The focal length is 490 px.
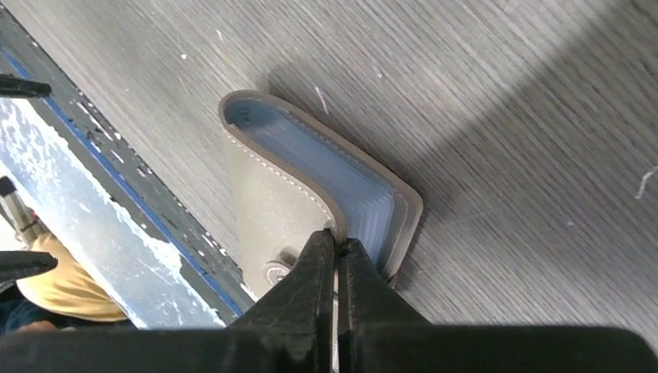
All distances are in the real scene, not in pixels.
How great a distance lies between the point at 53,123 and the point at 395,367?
42.4 cm

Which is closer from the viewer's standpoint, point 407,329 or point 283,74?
point 407,329

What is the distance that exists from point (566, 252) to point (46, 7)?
0.950 feet

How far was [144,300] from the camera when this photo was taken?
0.583 meters

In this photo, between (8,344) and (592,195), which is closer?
(8,344)

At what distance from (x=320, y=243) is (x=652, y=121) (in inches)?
3.29

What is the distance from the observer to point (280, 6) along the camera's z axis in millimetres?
147

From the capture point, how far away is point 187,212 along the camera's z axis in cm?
31.1

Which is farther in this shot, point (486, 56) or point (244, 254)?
point (244, 254)

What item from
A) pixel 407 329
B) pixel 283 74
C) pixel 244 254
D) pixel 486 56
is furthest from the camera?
pixel 244 254

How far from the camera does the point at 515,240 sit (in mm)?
137

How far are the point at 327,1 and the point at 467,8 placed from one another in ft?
0.139

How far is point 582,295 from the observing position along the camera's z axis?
0.131 metres

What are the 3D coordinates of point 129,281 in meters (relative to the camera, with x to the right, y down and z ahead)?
(-0.235, 0.112, 0.578)

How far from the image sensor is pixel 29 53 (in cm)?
34.0

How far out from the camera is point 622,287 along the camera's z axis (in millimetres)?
121

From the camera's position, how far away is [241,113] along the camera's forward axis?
16.7 centimetres

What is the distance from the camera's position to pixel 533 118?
11.1 cm

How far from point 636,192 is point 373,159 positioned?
0.247 feet

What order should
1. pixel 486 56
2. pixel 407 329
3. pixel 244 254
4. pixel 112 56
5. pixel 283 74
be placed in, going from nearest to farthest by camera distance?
pixel 407 329, pixel 486 56, pixel 283 74, pixel 244 254, pixel 112 56

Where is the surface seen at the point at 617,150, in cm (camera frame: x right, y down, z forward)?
(6.3, -0.8, 10.2)

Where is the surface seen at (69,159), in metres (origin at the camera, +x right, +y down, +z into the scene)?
(-0.223, -0.023, 0.426)

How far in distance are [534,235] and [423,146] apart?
0.040 m
